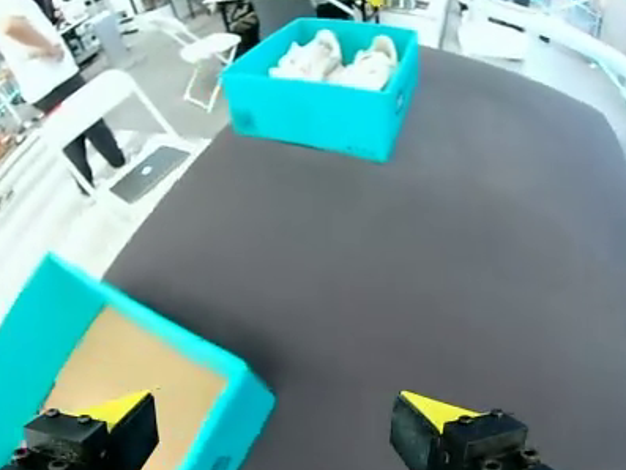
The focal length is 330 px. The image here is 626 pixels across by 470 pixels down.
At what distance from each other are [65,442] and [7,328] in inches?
14.58

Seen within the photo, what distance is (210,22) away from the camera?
13.320 ft

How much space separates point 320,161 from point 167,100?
2.45m

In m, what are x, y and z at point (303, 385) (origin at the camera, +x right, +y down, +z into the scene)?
(-0.008, 0.168, 0.347)

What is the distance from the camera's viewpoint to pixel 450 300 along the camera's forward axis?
15.81 inches

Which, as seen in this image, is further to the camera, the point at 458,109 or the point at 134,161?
the point at 134,161

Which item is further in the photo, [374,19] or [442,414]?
[374,19]

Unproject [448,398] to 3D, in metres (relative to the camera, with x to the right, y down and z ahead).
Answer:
(0.160, 0.180, 0.326)

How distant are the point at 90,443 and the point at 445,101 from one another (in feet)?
2.68

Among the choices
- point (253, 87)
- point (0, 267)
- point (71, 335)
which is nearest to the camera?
point (71, 335)

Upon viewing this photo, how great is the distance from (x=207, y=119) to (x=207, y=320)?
206.4 cm

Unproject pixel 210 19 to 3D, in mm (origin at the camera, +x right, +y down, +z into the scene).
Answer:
(-1442, -3371, 4192)

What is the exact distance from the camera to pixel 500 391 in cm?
32.3

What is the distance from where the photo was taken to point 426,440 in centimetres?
7.9

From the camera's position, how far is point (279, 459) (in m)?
0.29

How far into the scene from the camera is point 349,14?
2.76m

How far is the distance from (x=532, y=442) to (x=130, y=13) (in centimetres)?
709.2

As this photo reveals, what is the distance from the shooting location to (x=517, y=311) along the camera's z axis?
0.38 metres

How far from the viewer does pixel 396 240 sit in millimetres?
462

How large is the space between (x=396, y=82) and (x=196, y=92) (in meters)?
2.43

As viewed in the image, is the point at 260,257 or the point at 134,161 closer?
the point at 260,257

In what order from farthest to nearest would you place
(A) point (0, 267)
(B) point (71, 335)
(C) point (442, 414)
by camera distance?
(A) point (0, 267)
(B) point (71, 335)
(C) point (442, 414)

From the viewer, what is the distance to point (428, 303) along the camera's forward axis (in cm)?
40.1
